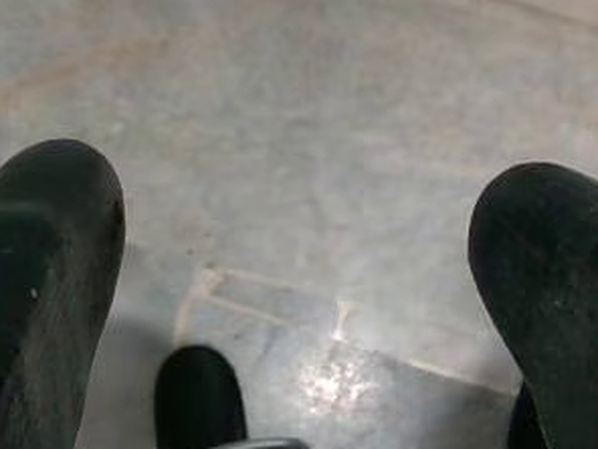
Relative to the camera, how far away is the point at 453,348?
0.70 m

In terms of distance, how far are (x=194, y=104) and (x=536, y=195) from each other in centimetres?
62.1

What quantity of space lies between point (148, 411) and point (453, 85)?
0.37 metres

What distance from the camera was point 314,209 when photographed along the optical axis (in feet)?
2.29

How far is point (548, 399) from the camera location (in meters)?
0.09

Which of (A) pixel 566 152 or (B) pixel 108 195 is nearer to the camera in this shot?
(B) pixel 108 195

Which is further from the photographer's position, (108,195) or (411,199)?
(411,199)

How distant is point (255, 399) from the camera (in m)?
0.68

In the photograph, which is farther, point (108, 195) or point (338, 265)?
point (338, 265)

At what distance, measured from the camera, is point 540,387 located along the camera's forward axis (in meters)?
0.09

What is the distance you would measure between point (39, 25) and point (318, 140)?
260 millimetres

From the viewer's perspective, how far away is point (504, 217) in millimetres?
98

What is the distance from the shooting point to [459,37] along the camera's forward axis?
729 mm

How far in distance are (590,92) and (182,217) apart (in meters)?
0.37

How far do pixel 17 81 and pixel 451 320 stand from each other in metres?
0.41

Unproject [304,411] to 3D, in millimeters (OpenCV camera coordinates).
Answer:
(3, 147, 684)

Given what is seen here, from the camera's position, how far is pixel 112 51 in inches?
27.23

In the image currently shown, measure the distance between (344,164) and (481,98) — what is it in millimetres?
136

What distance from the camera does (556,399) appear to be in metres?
0.09

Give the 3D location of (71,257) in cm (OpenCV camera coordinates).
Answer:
(-2.1, 0.3, 7.7)

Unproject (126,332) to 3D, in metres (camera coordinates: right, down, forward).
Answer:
(-0.139, 0.085, 0.670)
